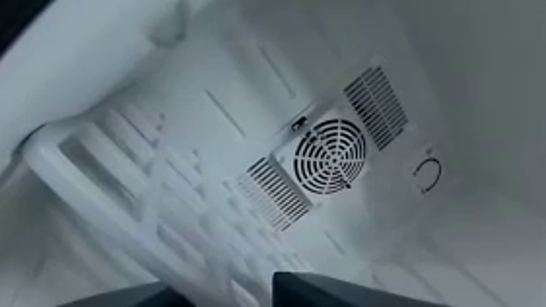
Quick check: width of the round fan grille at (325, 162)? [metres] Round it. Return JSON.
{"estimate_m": 0.09}
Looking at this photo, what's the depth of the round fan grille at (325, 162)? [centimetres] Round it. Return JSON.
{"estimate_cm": 29}
